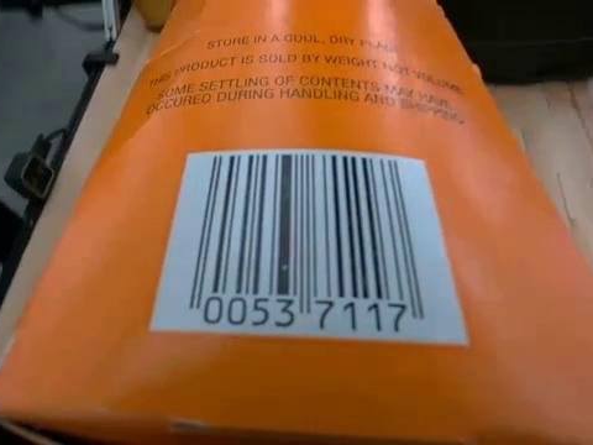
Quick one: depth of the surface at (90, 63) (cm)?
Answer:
63 centimeters
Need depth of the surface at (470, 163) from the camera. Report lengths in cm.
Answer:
8 centimeters
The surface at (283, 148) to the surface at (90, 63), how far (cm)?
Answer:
70 centimeters
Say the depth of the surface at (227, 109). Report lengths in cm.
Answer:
7 centimeters
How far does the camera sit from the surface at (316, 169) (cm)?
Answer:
7 centimeters
